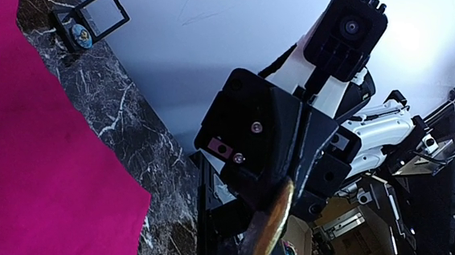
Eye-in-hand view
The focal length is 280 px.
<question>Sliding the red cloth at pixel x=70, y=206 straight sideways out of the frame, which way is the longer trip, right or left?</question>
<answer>right</answer>
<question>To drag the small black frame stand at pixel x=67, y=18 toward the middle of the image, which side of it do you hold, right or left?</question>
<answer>right</answer>
